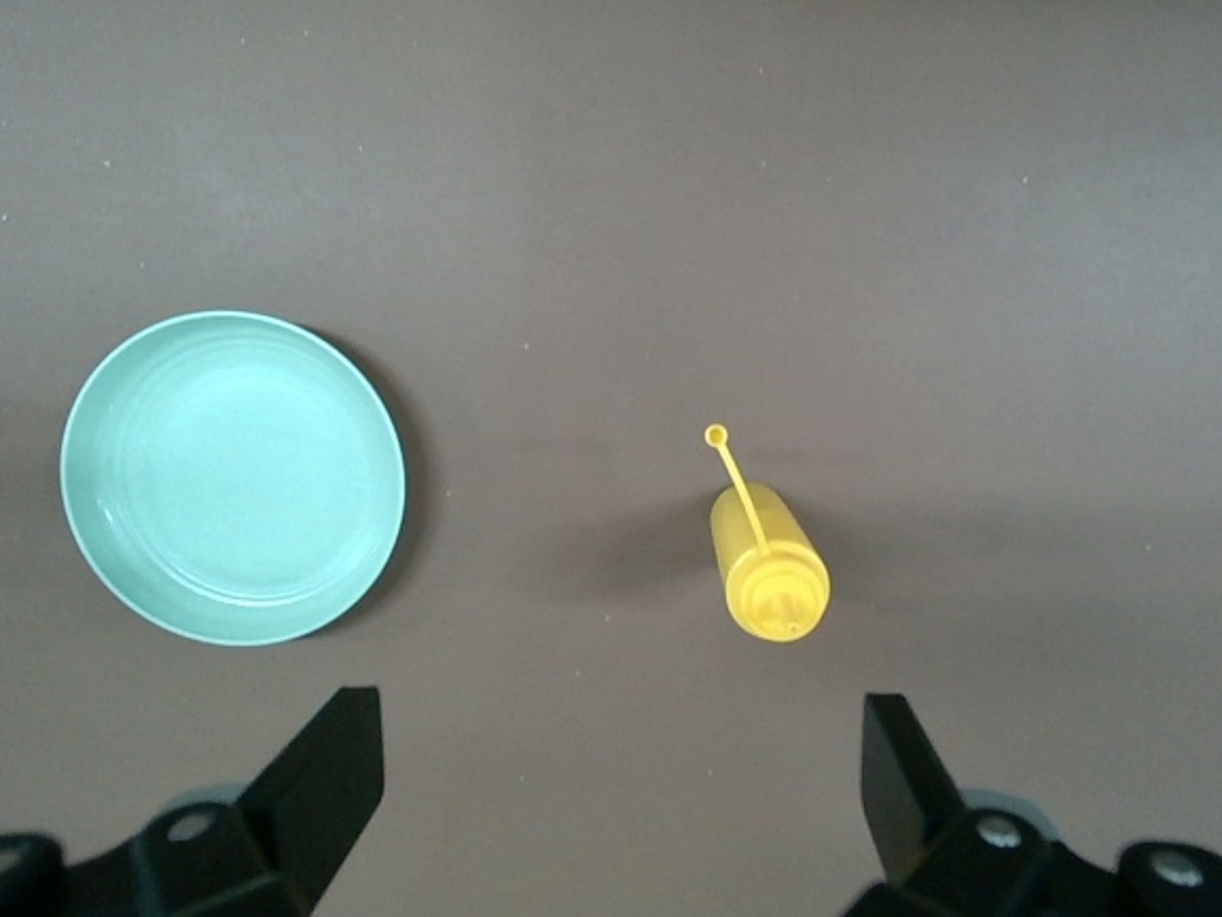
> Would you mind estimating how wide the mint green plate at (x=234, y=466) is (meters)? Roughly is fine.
Roughly 0.20m.
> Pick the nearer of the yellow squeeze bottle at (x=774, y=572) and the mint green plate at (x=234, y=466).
The yellow squeeze bottle is nearer.
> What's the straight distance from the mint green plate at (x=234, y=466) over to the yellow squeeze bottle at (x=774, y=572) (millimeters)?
About 341mm, straight-line.
